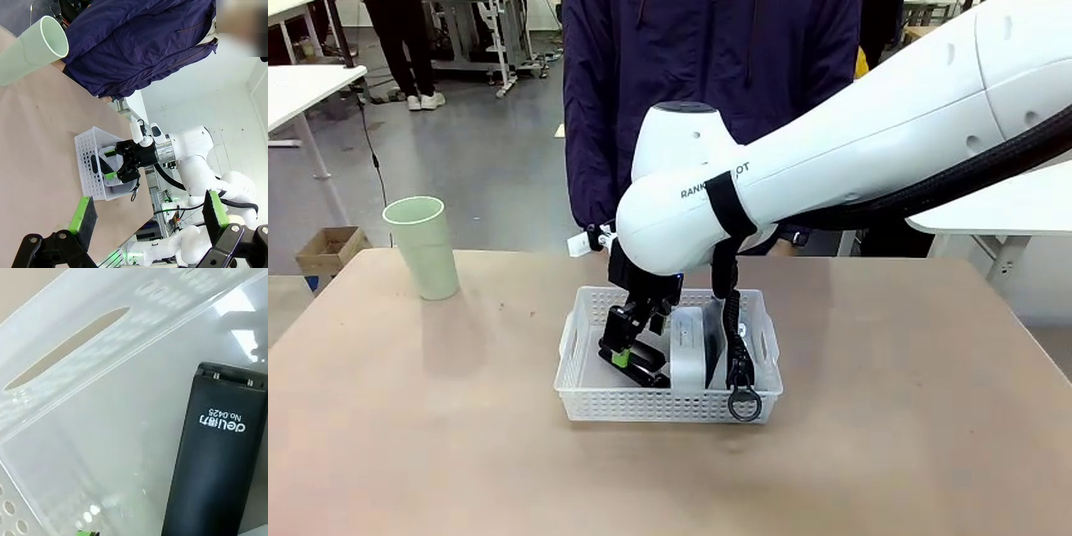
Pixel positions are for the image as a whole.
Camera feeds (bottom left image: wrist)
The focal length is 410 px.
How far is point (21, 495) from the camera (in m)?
0.209
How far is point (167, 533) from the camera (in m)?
0.166
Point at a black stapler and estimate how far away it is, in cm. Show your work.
Location: (208, 501)
Endpoints: (167, 502), (240, 518)
Size in the image = √((240 - 167)² + (518 - 502)²) = 75 px
Physical size ≈ 3.0 cm
Depth = focal length × physical size / size in the image = 410 × 3.0 / 75 = 16.4 cm
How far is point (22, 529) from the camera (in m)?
0.200
